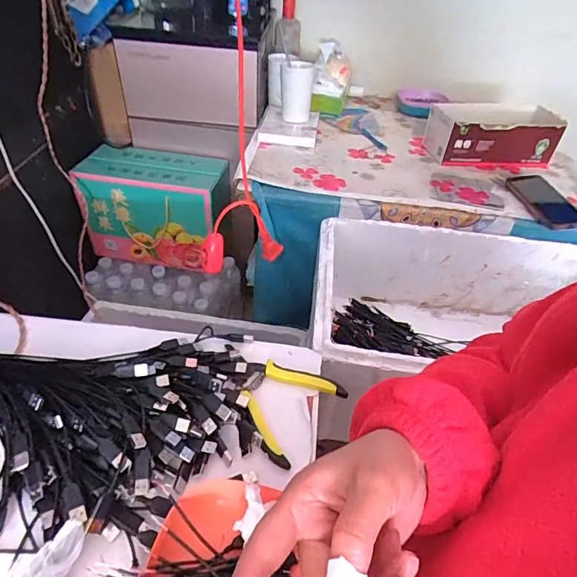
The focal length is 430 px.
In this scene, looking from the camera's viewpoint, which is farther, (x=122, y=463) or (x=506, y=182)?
(x=506, y=182)

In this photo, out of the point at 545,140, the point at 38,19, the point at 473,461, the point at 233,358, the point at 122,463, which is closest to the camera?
the point at 473,461

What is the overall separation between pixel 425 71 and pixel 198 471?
1.088m

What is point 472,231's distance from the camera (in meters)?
0.792

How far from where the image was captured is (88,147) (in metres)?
0.952

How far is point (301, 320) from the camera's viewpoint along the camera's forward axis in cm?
104.0

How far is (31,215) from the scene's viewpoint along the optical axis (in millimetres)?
804

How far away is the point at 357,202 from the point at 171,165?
467mm

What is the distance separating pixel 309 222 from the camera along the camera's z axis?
846 millimetres

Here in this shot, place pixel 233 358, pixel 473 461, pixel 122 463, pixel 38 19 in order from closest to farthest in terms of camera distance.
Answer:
pixel 473 461 → pixel 122 463 → pixel 233 358 → pixel 38 19

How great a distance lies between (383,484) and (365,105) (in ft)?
3.642

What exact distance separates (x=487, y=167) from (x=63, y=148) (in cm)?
90.8

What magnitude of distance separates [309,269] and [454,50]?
0.604 meters

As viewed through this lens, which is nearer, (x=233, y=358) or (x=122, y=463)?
(x=122, y=463)

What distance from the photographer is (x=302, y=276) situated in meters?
0.964

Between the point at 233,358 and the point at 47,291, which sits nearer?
the point at 233,358

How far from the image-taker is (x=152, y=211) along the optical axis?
0.978m

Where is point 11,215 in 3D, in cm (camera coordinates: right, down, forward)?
(-50.7, -13.4, 78.2)

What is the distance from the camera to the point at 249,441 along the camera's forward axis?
1.451ft

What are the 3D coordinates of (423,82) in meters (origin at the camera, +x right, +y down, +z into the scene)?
(0.366, -0.559, 1.159)

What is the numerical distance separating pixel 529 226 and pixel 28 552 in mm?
854

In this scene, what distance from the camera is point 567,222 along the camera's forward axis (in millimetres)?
768

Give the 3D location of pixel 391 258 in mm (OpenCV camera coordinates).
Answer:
(200, -58, 827)
